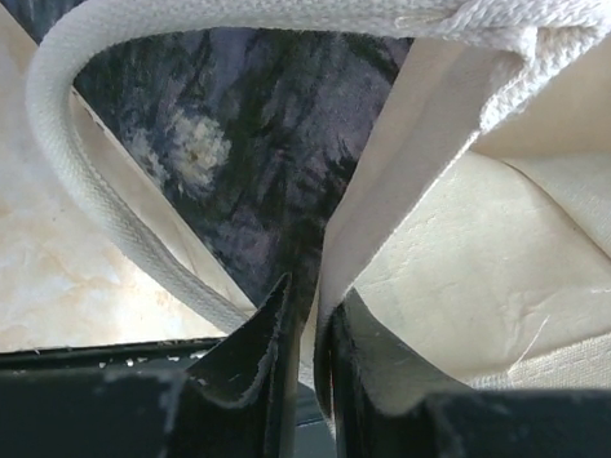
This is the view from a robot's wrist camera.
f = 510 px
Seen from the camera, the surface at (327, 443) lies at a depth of 38.7cm.
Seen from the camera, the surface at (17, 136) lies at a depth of 23.1cm.
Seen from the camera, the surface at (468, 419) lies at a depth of 3.2cm.
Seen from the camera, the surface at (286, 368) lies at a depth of 9.5cm.
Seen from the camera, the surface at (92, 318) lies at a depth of 26.7cm.
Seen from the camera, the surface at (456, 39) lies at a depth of 7.7cm.
